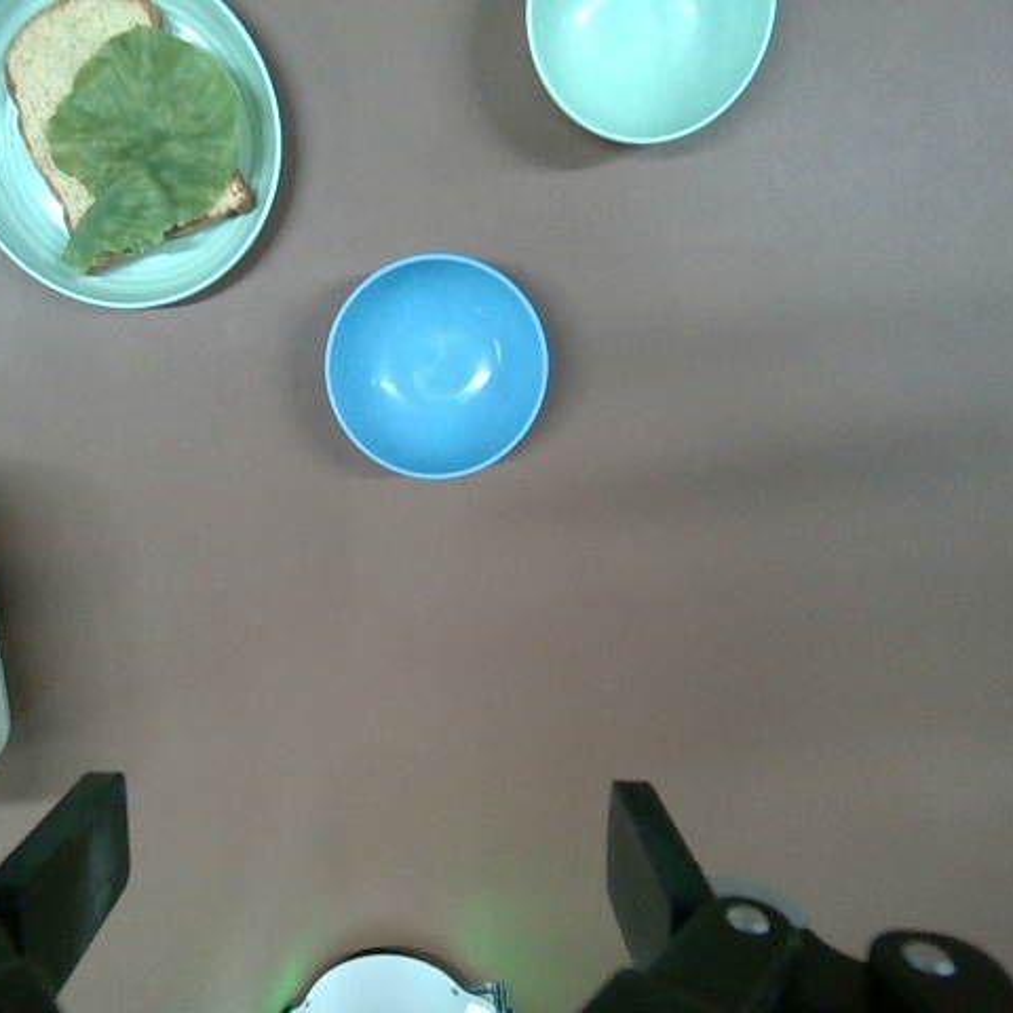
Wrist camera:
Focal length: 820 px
### How wide should I open the fingers to get around the blue bowl at 437,366 in m?
The blue bowl at 437,366: about 0.137 metres.

### What depth would a depth sensor at the camera report for the blue bowl at 437,366 in m?
Roughly 0.542 metres.

